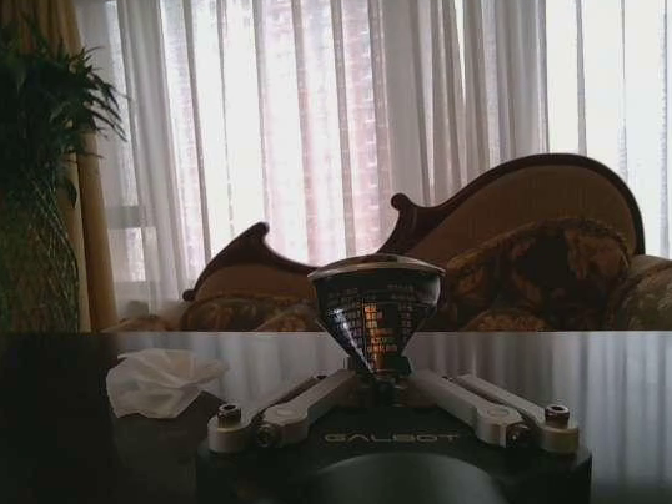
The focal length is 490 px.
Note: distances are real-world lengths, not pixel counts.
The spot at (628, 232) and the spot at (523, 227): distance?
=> 38.9 centimetres
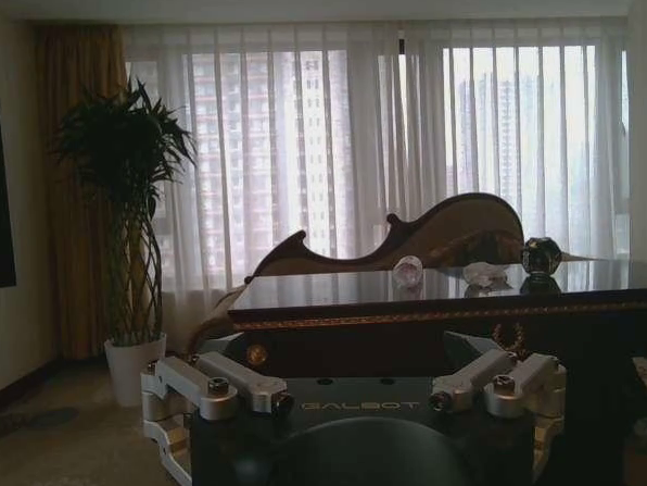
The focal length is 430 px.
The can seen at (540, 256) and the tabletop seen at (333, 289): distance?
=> 53.8 centimetres
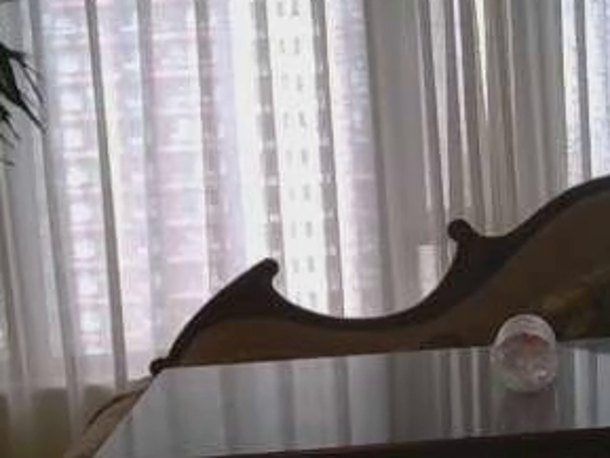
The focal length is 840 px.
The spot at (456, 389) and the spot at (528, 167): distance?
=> 223.4 centimetres
